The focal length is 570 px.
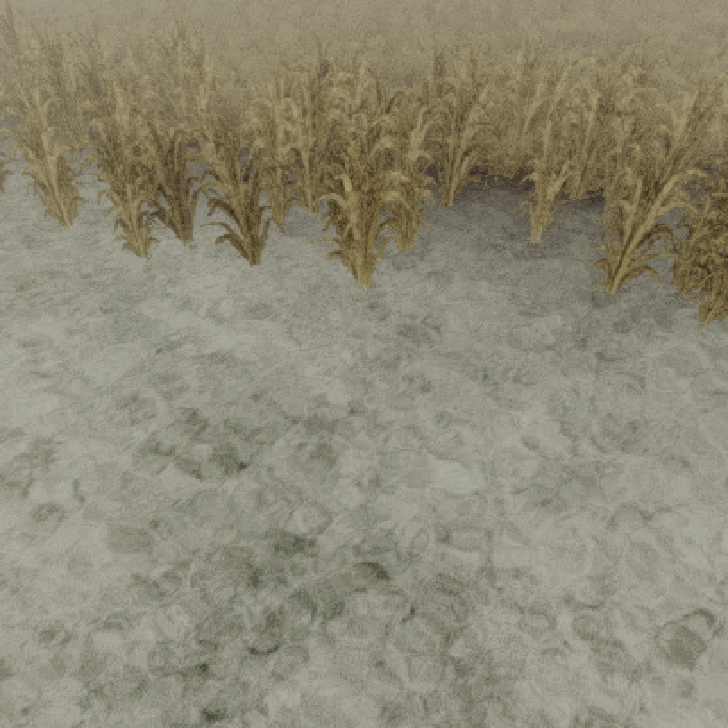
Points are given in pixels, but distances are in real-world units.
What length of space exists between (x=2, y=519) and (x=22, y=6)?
17.3 metres

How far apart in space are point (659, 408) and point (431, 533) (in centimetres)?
277

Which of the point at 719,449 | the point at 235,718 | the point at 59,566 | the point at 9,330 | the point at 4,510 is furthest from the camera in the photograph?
the point at 9,330

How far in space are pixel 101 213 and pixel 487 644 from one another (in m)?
7.71

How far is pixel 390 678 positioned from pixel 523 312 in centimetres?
434

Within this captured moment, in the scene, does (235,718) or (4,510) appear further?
(4,510)

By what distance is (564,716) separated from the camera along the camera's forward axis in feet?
13.3

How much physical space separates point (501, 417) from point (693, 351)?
96.7 inches

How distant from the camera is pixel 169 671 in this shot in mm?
4139

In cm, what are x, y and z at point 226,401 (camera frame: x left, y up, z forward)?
(144, -38, 589)

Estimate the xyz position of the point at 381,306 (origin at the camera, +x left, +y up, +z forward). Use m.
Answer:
(-0.20, 0.71, 6.97)

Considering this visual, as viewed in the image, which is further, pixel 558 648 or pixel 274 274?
pixel 274 274

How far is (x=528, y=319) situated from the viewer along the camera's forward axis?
6.85 meters

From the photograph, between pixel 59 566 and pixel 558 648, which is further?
pixel 59 566

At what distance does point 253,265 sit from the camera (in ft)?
24.4

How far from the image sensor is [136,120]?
738 centimetres

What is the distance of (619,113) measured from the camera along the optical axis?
8.04 meters

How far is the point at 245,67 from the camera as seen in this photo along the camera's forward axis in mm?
11633

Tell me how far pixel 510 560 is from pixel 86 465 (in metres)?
3.91

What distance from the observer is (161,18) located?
49.5 ft

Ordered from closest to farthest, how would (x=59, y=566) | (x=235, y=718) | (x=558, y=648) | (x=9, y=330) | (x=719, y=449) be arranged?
1. (x=235, y=718)
2. (x=558, y=648)
3. (x=59, y=566)
4. (x=719, y=449)
5. (x=9, y=330)

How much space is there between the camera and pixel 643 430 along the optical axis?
18.9ft

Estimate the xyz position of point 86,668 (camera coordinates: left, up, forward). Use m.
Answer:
(2.03, -2.21, 4.13)
